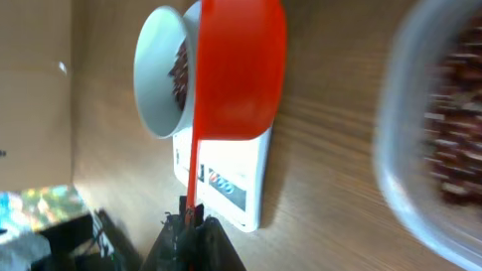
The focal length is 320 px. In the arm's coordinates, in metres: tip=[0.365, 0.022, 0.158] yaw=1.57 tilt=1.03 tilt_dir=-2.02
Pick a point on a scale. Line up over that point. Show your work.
Scale: at (232, 171)
Going straight down, the gripper lands at: (437, 168)
Offset right in the picture: about -0.168 m
Offset up in the picture: about -0.031 m
Picture right, in the arm's axes = (cos(yaw), sin(yaw)) = (cos(1.57), sin(1.57)) = (0.001, 1.000)
Picture up, in the arm's axes = (-sin(yaw), cos(yaw)) = (-1.000, 0.001)
Move = offset right * picture right + offset up * picture up = -0.168 * (0.001, 1.000) + (-0.031) * (-1.000, 0.001) = (0.031, -0.168) m
Target = tip + move = (0.365, 0.022) + (0.031, -0.168) = (0.396, -0.146) m
Length of the move = sqrt(0.031^2 + (-0.168)^2) = 0.171 m
Lined up to begin with (within 0.02 m)? 0.171 >= 0.02, so no
